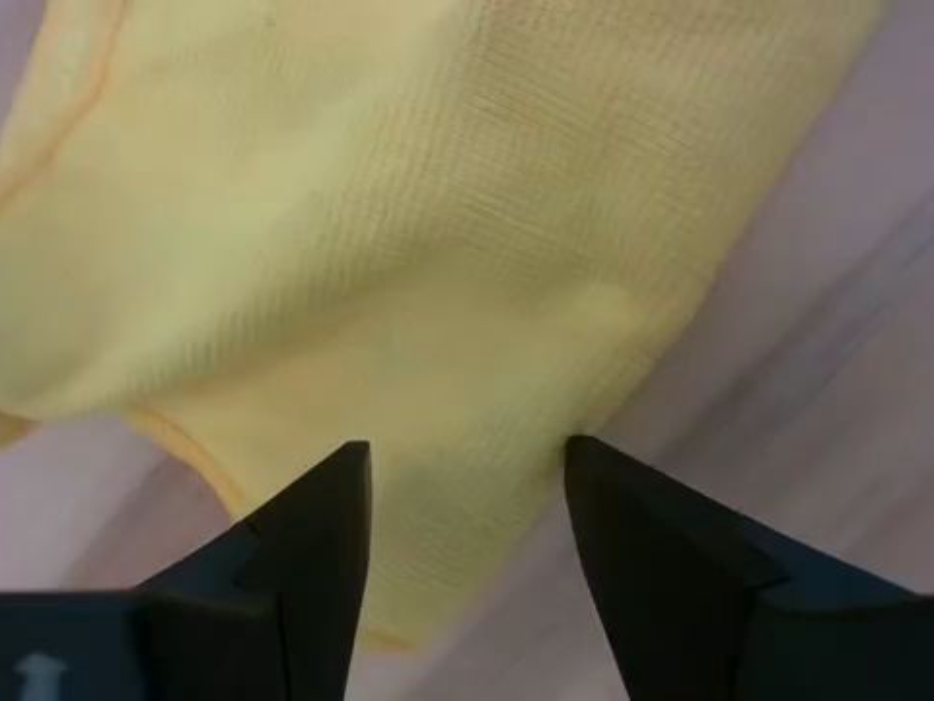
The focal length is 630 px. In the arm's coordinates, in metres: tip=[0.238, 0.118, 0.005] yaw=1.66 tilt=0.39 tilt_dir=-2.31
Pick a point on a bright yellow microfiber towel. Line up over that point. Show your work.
Bright yellow microfiber towel: pixel (347, 221)
Where the gripper would land: (470, 460)
Error right in the picture ~ -0.018 m
Error up in the picture ~ 0.042 m
Picture right, in the arm's axes = (cos(yaw), sin(yaw)) = (cos(1.66), sin(1.66)) = (-0.089, 0.996)
Picture up, in the arm's axes = (-sin(yaw), cos(yaw)) = (-0.996, -0.089)
Move = error right * picture right + error up * picture up = -0.018 * (-0.089, 0.996) + 0.042 * (-0.996, -0.089) = (-0.040, -0.022) m
Target = tip + move = (0.238, 0.118) + (-0.040, -0.022) = (0.198, 0.096) m
Length of the move = sqrt((-0.040)**2 + (-0.022)**2) = 0.046 m
Lined up already (within 0.02 m)? 0.046 >= 0.02, so no
